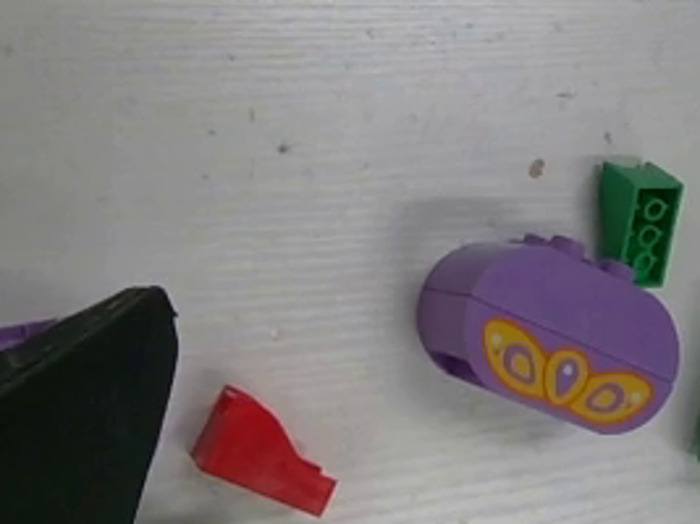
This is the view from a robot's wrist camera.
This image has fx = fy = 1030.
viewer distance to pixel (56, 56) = 24.5 cm
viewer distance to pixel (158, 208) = 25.4 cm
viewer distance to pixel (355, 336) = 26.9 cm
